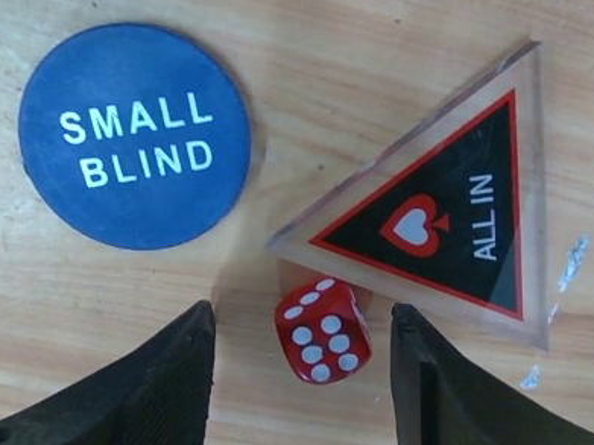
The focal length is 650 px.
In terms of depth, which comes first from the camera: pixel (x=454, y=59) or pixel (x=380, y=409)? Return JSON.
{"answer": "pixel (x=454, y=59)"}

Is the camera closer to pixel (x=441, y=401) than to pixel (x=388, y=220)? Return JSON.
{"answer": true}

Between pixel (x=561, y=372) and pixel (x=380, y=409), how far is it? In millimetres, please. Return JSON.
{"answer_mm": 47}

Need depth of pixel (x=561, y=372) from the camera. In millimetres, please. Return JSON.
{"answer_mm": 161}

